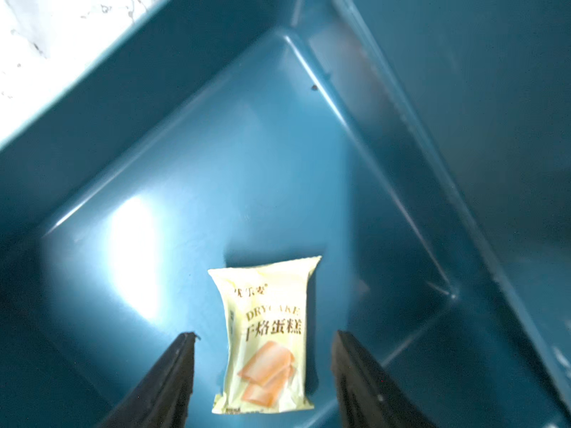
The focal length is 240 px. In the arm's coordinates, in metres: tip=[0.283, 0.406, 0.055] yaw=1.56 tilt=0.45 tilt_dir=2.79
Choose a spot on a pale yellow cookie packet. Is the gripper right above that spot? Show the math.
Pale yellow cookie packet: pixel (262, 291)
Where the gripper would land: (250, 314)
Offset right in the image ≈ 0.007 m
Offset up in the image ≈ 0.010 m
Image right, in the arm's axes = (cos(yaw), sin(yaw)) = (cos(1.56), sin(1.56)) = (0.011, 1.000)
Image up, in the arm's axes = (-sin(yaw), cos(yaw)) = (-1.000, 0.011)
Move = offset right × image right + offset up × image up = 0.007 × (0.011, 1.000) + 0.010 × (-1.000, 0.011) = (-0.010, 0.007) m
New position = tip + move = (0.283, 0.406) + (-0.010, 0.007) = (0.273, 0.413) m
Distance to move = √((-0.010)² + 0.007²) = 0.012 m
Lined up (within 0.02 m)? 0.012 < 0.02, so yes
